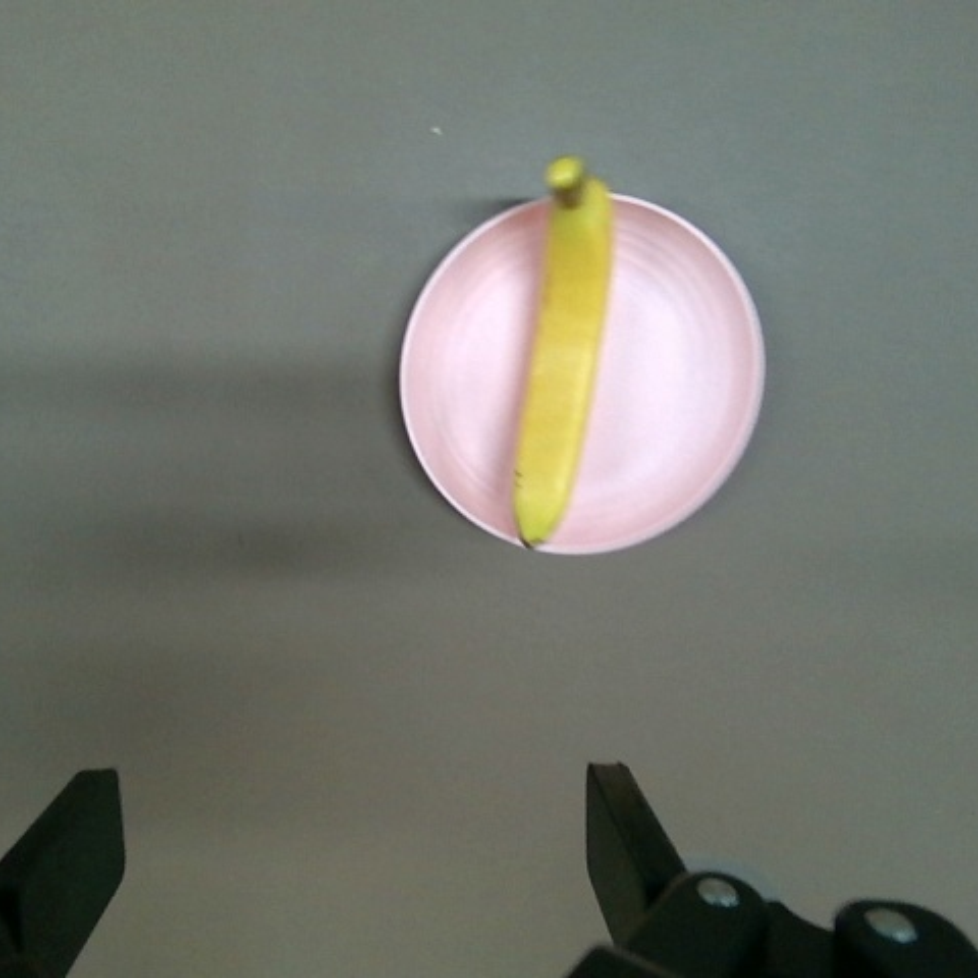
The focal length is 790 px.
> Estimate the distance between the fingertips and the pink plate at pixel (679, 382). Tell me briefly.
About 13.9 inches straight-line.
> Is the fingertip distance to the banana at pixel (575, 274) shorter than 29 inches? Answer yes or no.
yes
